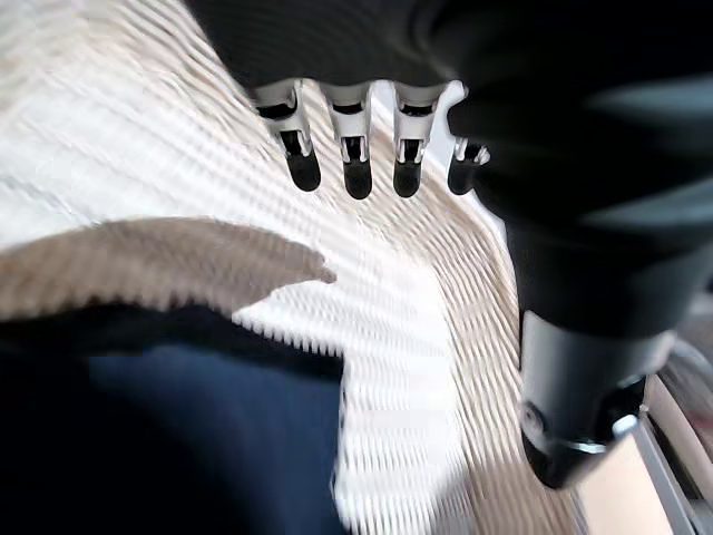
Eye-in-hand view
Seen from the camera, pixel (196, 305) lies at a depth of 16.9 centimetres.
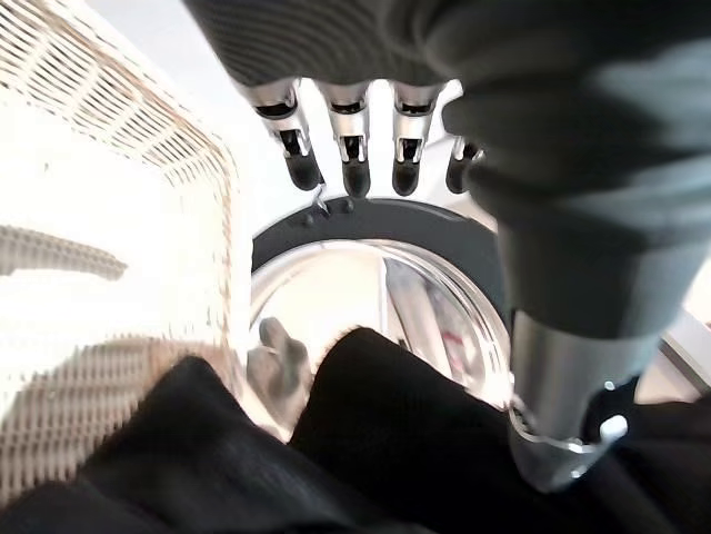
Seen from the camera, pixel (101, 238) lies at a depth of 25.8 centimetres.
